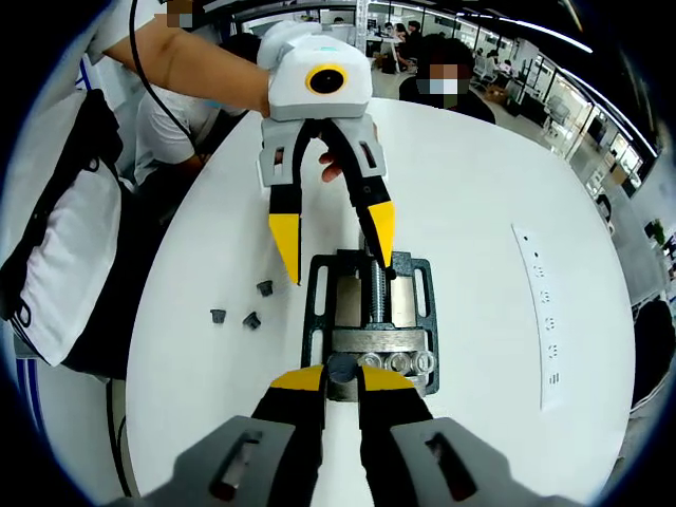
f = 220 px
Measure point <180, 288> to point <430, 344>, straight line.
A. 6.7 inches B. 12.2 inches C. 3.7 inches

B

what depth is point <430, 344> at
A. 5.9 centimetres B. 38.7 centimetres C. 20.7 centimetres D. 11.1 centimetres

C

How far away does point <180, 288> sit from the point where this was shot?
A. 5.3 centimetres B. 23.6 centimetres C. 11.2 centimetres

B

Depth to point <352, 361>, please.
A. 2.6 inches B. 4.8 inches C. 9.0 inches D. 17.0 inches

B

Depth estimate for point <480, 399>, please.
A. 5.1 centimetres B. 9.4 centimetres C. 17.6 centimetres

C

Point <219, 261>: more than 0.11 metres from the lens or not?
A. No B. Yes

B

